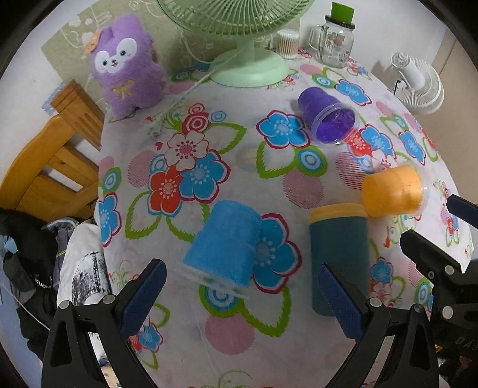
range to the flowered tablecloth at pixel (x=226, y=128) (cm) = 26.3
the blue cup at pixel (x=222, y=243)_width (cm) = 5.6
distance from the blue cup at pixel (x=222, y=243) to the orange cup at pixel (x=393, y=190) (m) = 0.198
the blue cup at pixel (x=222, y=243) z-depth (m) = 0.153
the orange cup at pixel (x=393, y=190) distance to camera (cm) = 15.8
